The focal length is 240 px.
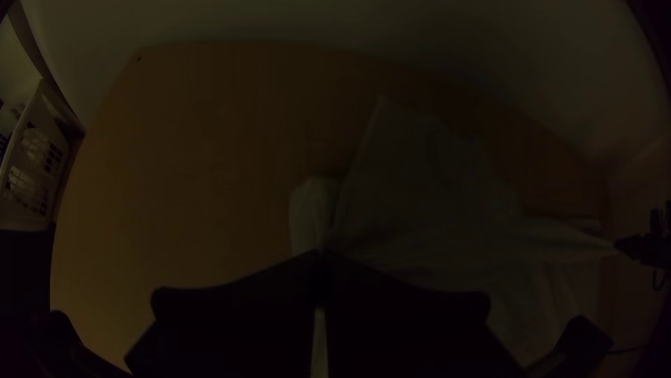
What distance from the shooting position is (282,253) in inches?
7.38

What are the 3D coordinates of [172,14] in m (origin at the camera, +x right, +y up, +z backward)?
(-0.205, 0.246, -0.217)

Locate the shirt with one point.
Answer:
(419, 204)

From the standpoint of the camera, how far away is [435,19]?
22.4 centimetres

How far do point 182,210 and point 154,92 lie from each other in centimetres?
17.6

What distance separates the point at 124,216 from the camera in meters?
0.178

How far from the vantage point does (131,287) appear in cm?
15.6

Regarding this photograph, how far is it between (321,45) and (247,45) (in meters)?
0.104

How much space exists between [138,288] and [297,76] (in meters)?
0.281

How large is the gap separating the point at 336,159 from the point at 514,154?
281 millimetres

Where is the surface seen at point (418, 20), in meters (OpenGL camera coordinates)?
(0.124, 0.218, -0.231)

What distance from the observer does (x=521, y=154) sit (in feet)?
0.906

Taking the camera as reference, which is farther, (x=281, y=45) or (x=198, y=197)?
(x=281, y=45)

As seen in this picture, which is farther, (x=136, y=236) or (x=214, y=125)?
(x=214, y=125)

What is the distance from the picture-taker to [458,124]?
0.270 meters

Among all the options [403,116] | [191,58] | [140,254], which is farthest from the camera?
[191,58]

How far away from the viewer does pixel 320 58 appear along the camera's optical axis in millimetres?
284

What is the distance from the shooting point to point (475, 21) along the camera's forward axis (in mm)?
206
